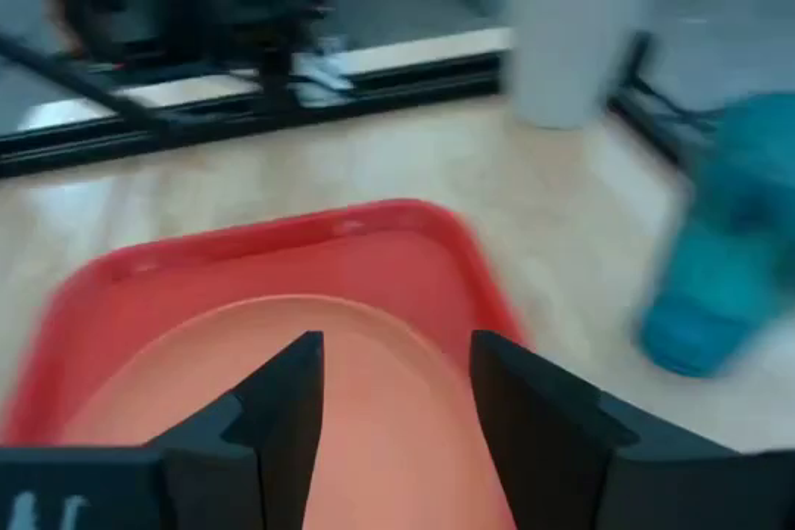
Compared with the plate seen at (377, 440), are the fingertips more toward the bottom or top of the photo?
Top
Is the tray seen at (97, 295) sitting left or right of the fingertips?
left
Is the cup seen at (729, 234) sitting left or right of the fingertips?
right
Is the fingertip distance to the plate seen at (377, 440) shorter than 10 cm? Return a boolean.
False
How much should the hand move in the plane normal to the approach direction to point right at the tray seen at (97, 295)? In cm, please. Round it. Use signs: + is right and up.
-22, -11
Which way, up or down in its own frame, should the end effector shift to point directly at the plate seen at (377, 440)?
down
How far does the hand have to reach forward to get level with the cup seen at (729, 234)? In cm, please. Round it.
13
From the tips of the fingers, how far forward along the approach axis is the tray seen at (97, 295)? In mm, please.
268
